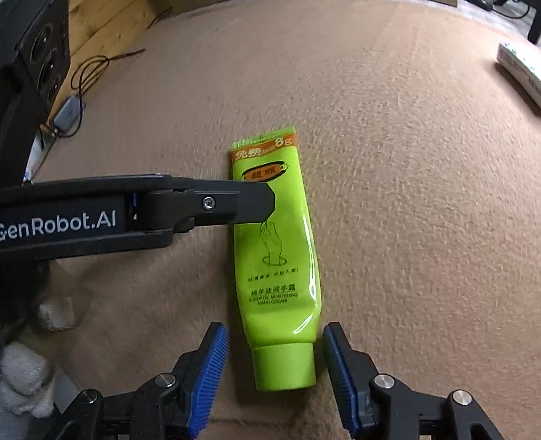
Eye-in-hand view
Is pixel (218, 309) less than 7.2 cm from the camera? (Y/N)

N

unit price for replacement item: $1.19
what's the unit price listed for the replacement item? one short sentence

The listed unit price is $1.19.

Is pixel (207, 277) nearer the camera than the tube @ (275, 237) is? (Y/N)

N

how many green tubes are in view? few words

Just one

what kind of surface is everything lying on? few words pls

Plain brown, slightly wrinkled covering

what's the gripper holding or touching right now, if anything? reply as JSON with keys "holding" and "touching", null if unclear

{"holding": null, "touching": null}

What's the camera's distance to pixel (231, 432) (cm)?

10.9 cm

